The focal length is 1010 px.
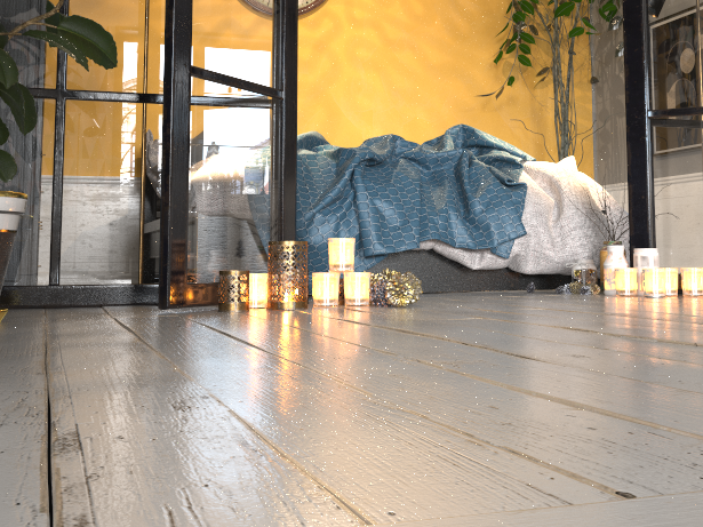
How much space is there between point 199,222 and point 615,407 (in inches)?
79.8

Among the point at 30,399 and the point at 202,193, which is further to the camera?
the point at 202,193

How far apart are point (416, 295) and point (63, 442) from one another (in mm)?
2184

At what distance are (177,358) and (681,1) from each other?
2733 millimetres

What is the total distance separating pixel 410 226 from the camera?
3766mm

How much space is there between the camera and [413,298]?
2.95 m

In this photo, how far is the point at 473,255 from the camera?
12.8 feet

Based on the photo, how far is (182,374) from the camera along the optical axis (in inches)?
50.5

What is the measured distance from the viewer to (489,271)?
13.2 ft

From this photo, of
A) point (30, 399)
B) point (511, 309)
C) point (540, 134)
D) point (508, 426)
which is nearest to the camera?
point (508, 426)

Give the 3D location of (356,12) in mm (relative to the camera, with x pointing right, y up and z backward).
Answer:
(23, 1541, -6109)

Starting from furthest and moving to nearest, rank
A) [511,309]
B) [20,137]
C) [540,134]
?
[540,134], [20,137], [511,309]

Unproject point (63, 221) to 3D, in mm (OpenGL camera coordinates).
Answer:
(-852, 131, -3093)

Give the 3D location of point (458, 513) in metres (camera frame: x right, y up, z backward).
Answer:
(0.06, -0.14, -0.58)

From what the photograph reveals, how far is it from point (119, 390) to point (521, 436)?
481 mm

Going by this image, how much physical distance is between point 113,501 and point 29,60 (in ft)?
8.79

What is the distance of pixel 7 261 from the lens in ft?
7.94

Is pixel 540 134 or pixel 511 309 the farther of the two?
pixel 540 134

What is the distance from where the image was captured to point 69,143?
10.2ft

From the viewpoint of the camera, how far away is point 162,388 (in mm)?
1133

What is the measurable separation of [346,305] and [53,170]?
968mm

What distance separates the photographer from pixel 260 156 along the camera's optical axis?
122 inches

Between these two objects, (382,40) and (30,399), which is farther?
(382,40)
